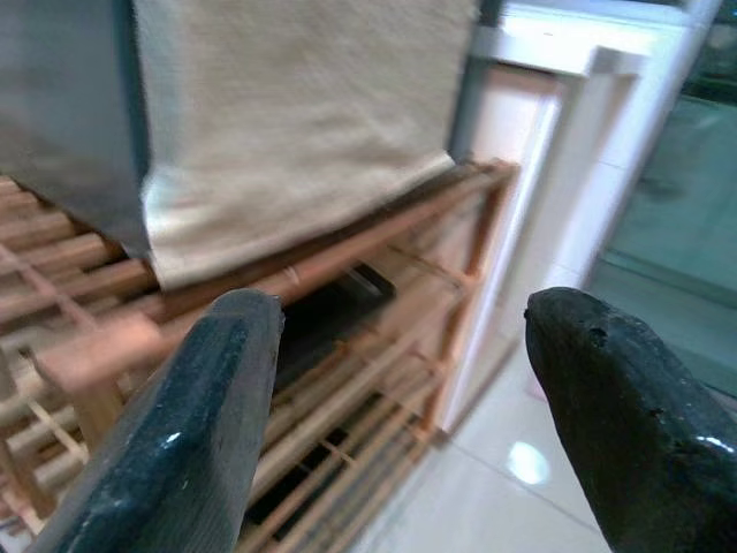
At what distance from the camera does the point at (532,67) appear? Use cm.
61.2 cm
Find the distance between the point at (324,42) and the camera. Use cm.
27.8 cm
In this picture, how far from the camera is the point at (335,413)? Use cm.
48.9 cm
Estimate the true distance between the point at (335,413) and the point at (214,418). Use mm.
447 mm
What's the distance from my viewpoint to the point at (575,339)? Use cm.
7.8 cm
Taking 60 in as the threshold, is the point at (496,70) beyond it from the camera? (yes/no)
no
